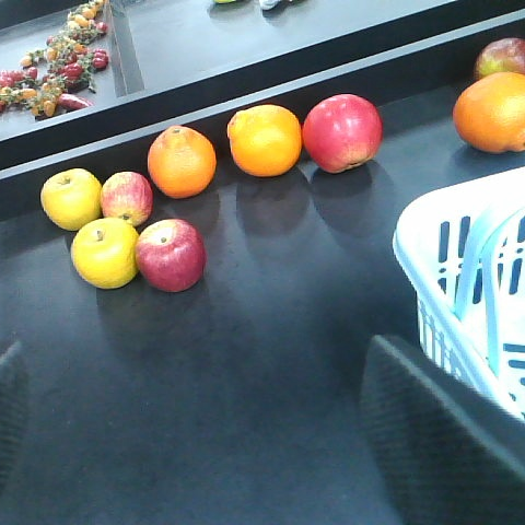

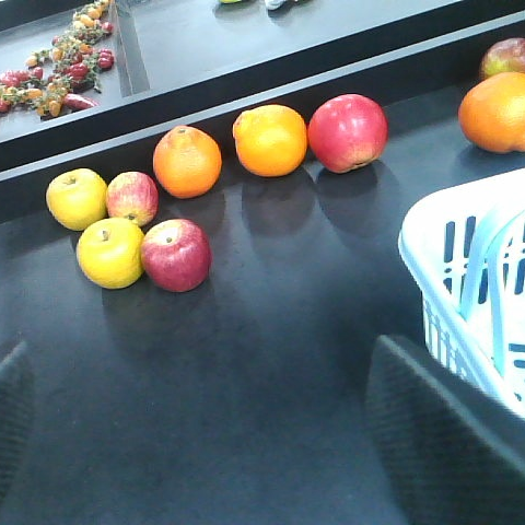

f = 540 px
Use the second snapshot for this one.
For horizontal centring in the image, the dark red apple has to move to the left.
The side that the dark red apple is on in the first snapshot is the right.
